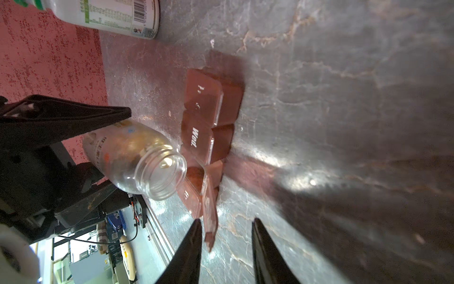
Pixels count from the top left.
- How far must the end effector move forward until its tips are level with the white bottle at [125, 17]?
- 0.132m.
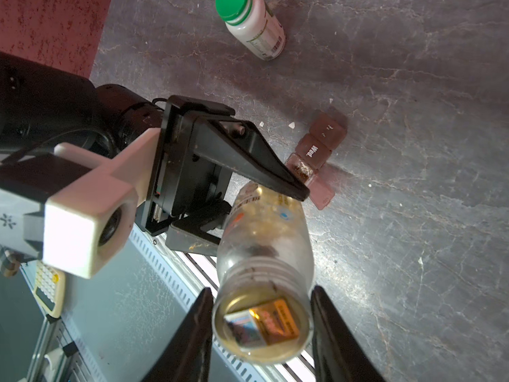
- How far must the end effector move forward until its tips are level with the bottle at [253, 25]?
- 0.240m.
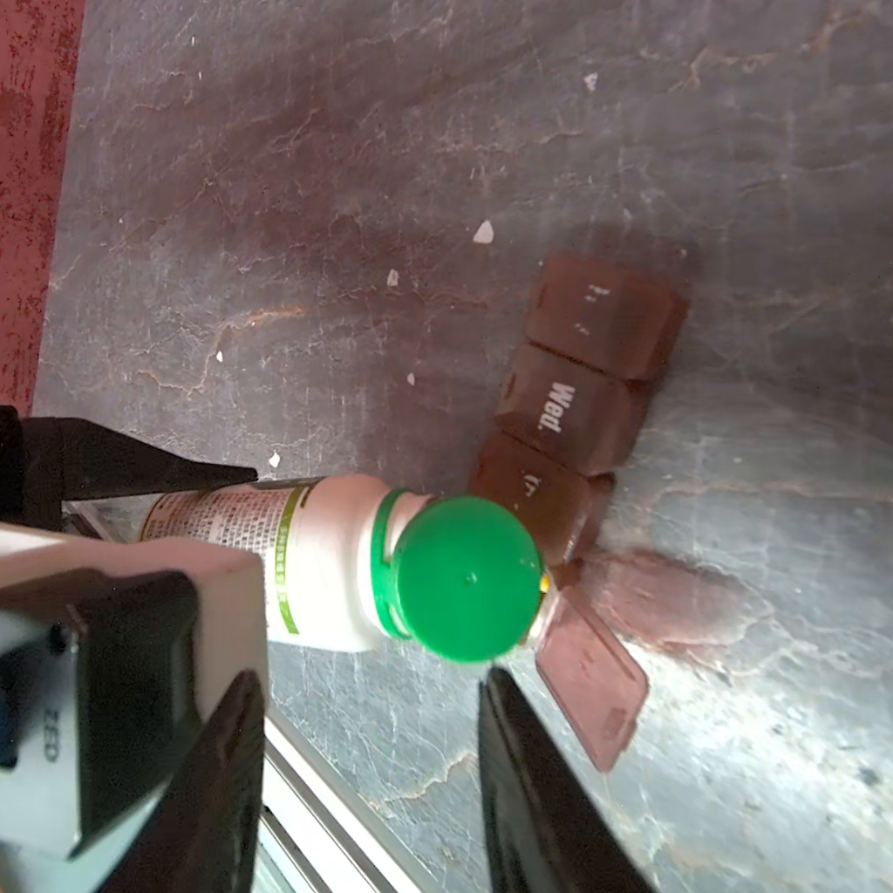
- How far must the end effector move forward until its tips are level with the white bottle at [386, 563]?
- 0.061m.
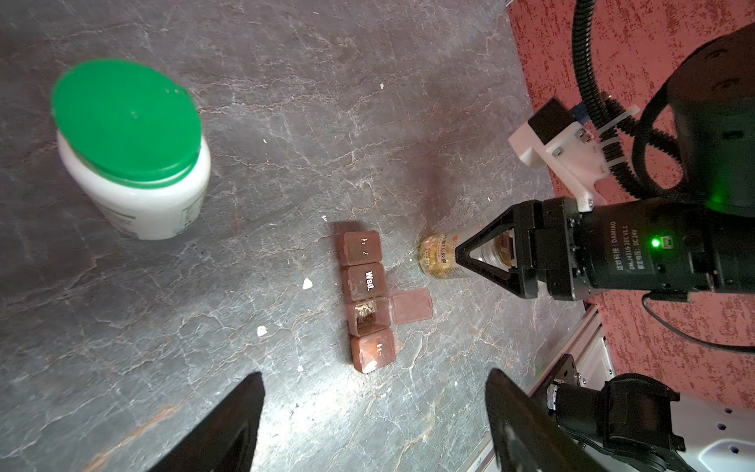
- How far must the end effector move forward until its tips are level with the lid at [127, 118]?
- 0.038m.
